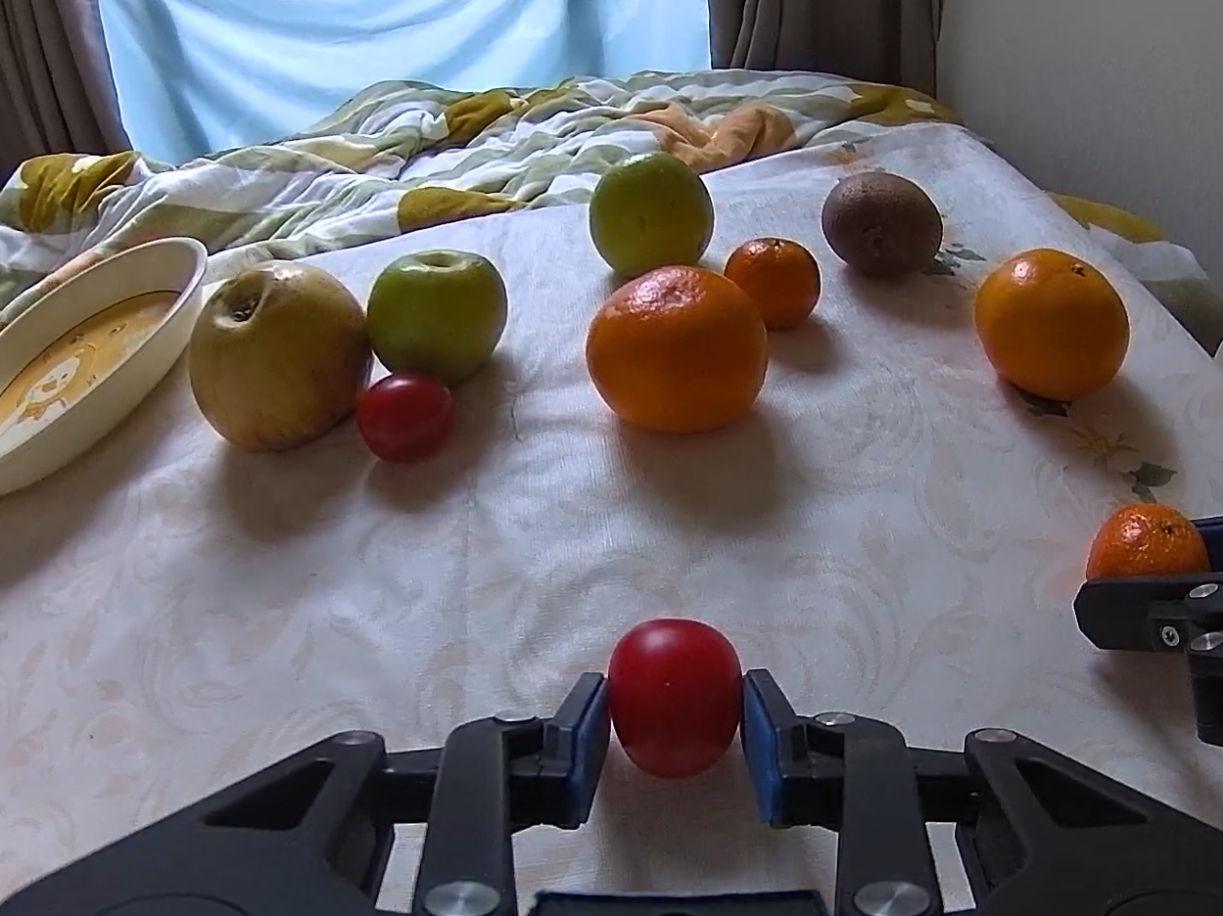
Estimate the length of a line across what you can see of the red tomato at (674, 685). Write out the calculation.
Actual span ≈ 3.3 cm
Opposite edges: (674, 618), (674, 778)
Apparent span = 778 − 618 = 160 px
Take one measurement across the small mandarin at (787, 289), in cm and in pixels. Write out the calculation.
Actual span ≈ 3.5 cm
Opposite edges: (748, 240), (809, 316)
Apparent span = √((809 − 748)² + (316 − 240)²) = 97 px
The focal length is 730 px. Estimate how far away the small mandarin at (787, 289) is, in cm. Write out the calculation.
Distance from the camera = focal length × actual span ÷ apparent span = 730 × 3.5 ÷ 97 = 26.3 cm
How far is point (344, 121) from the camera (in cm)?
99.1
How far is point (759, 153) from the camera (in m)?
0.820
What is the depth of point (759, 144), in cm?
82.1
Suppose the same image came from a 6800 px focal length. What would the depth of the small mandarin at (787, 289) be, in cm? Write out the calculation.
Distance from the camera = focal length × actual span ÷ apparent span = 6800 × 3.5 ÷ 97 = 245.4 cm
